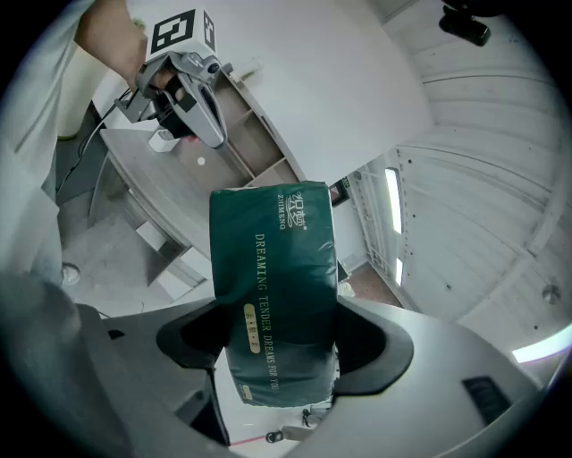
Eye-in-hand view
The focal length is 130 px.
Which one is closer to the lens, the pack near [275, 304] or the spot at pixel [374, 176], in this image? pack near [275, 304]
Estimate the distance from the camera to the spot at pixel [369, 176]. Answer in cm. 253.4
Depth to the spot at pixel [363, 179], please. Answer in cm. 279.7
Would you say the spot at pixel [307, 329] or the spot at pixel [295, 170] is farther from the camera? spot at pixel [295, 170]
dist the pack near [275, 304] to the spot at pixel [307, 329] (cm)? 3.1
